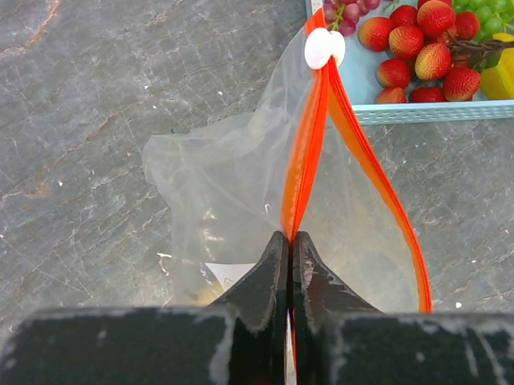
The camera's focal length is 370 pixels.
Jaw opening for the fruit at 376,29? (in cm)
It measures about 3.3 centimetres.

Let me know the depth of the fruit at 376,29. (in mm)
419 millimetres from the camera.

